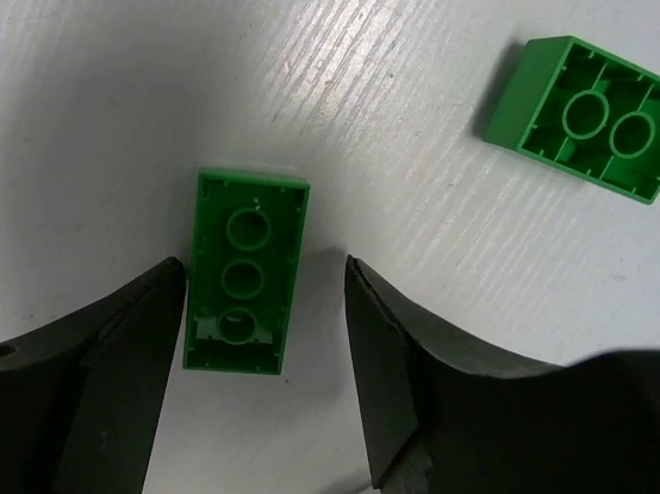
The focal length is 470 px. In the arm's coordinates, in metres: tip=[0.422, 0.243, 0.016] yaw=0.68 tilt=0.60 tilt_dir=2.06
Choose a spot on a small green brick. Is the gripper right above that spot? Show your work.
Small green brick: at (246, 317)
Going straight down, the gripper lands at: (262, 267)
Gap right in the image ~ -0.006 m
Gap up in the image ~ -0.012 m
Image right, in the arm's axes = (cos(yaw), sin(yaw)) = (cos(0.68), sin(0.68)) = (0.778, 0.629)
Image up, in the arm's axes = (-sin(yaw), cos(yaw)) = (-0.629, 0.778)
Move = gap right * image right + gap up * image up = -0.006 * (0.778, 0.629) + (-0.012) * (-0.629, 0.778) = (0.003, -0.013) m
Goal = tip + move = (0.422, 0.243) + (0.003, -0.013) = (0.425, 0.230) m
Length of the move = sqrt(0.003**2 + (-0.013)**2) = 0.013 m
Lined up (within 0.02 m)? 0.013 < 0.02, so yes
